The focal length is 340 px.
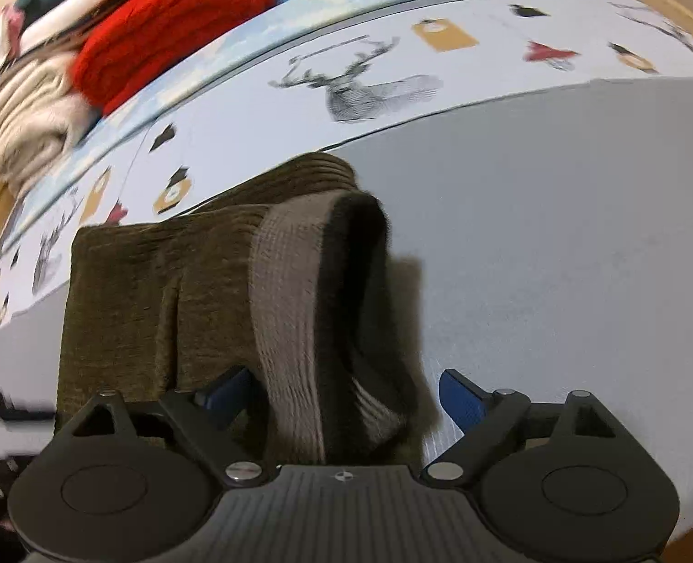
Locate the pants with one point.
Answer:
(165, 296)

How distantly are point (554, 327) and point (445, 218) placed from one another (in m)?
0.112

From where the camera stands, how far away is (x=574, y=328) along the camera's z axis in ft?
0.591

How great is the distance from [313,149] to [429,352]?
236 mm

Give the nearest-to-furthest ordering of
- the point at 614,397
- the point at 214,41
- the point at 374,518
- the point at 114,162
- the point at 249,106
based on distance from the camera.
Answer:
the point at 374,518 → the point at 614,397 → the point at 249,106 → the point at 114,162 → the point at 214,41

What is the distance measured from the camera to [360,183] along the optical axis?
0.951 ft

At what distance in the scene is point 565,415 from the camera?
73 millimetres

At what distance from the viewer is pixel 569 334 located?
18.0 centimetres

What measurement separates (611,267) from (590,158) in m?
0.109

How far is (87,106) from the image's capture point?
27.77 inches

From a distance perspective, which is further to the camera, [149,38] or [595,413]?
[149,38]

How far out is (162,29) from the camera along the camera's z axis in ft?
1.931

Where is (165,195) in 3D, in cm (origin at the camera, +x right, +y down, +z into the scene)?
(-23.4, -11.3, 39.4)

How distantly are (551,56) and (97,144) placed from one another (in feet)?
3.148

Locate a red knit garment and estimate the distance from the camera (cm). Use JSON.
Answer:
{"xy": [165, 35], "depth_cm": 61.0}

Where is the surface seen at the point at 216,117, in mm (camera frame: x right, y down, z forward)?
(-194, -247, 451)

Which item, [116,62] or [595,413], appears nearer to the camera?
[595,413]

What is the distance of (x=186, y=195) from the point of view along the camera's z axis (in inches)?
14.72

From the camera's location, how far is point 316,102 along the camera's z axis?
0.376 metres
